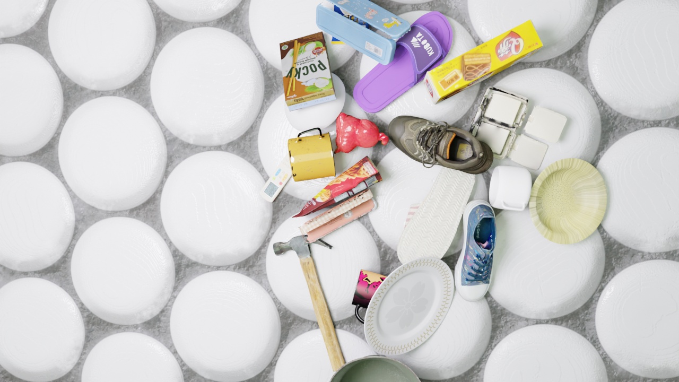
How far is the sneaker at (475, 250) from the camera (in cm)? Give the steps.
Edge pixels: (482, 200), (468, 301)
Actual size parallel to the image plane ≈ 21.9 cm
Size in pixels = sqrt((482 - 468)^2 + (301 - 200)^2) = 102 px
Focal length ≈ 490 px
Depth = focal length * actual size / size in pixels = 490 * 21.9 / 102 = 105.2 cm
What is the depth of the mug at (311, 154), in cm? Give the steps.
Edge pixels: (307, 130), (314, 179)
Actual size parallel to the image plane ≈ 10.8 cm
Size in pixels = sqrt((314 - 307)^2 + (179 - 130)^2) = 49 px
Depth = focal length * actual size / size in pixels = 490 * 10.8 / 49 = 108.0 cm
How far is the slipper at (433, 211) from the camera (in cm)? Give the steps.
Edge pixels: (445, 167), (405, 263)
Actual size parallel to the image plane ≈ 23.2 cm
Size in pixels = sqrt((445 - 405)^2 + (263 - 167)^2) = 104 px
Depth = focal length * actual size / size in pixels = 490 * 23.2 / 104 = 109.3 cm
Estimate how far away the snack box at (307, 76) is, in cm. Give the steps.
Edge pixels: (299, 37), (312, 105)
Actual size parallel to the image plane ≈ 14.9 cm
Size in pixels = sqrt((312 - 299)^2 + (105 - 37)^2) = 69 px
Depth = focal length * actual size / size in pixels = 490 * 14.9 / 69 = 105.8 cm
